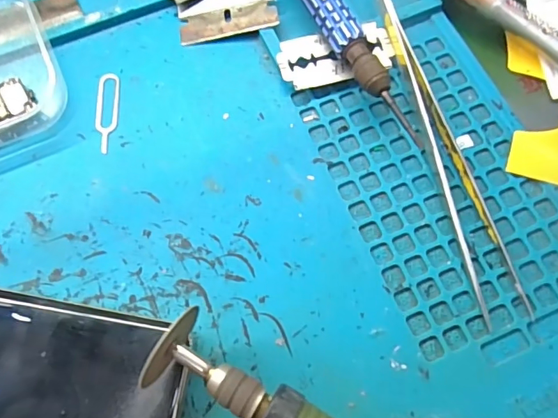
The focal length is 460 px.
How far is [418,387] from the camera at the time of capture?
0.454ft

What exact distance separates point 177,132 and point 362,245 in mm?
77

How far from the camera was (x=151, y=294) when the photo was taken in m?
0.148

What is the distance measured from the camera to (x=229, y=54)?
17.7 centimetres

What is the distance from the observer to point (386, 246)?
15.3cm

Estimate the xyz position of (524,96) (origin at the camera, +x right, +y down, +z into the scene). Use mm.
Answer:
(91, -41, 172)

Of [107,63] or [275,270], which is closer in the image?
[275,270]

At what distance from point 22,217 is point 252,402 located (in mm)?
102

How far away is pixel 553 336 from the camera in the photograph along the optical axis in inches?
5.61

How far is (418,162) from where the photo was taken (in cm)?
16.2

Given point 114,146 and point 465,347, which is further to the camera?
point 114,146

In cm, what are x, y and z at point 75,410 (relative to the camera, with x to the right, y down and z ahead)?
(-5.8, 5.7, 13.0)

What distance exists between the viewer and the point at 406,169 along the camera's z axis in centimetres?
16.2

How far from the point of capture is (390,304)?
5.77 inches

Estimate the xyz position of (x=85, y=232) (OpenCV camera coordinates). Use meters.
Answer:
(-0.065, 0.008, 0.154)

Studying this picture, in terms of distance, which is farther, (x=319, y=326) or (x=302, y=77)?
(x=302, y=77)

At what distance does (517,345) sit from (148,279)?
0.116 metres

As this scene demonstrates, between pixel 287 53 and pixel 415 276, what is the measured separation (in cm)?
9.2

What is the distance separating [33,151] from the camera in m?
0.164

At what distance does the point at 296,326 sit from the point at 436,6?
13.2 centimetres

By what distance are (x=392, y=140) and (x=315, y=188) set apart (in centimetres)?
3.3
